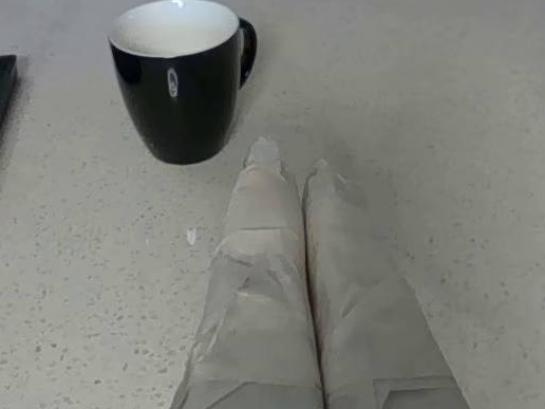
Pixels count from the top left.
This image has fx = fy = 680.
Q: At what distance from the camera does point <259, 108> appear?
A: About 56.6 centimeters.
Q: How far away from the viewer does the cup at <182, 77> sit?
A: About 44.3 centimeters.
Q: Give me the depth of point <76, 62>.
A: About 63.5 centimeters.
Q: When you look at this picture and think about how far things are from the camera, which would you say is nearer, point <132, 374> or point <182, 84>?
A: Point <132, 374>.
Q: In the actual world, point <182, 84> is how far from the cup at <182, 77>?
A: About 0.5 centimeters.
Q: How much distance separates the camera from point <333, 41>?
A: About 65.3 centimeters.
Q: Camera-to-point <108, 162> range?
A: About 51.2 centimeters.
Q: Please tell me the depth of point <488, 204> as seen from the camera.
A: About 46.9 centimeters.
